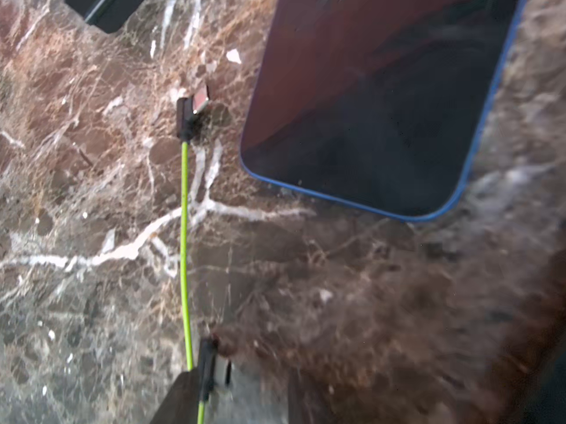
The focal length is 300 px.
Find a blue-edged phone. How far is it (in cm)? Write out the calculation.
Location: (393, 32)
Edge pixels: (272, 25), (496, 86)
Size in pixels = √((496 - 272)² + (86 - 25)²) = 232 px
Real size ≈ 7.3 cm
Depth = focal length × real size / size in pixels = 300 × 7.3 / 232 = 9.4 cm
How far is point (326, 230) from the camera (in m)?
0.10
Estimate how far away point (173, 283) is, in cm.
13.0
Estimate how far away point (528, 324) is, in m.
0.08
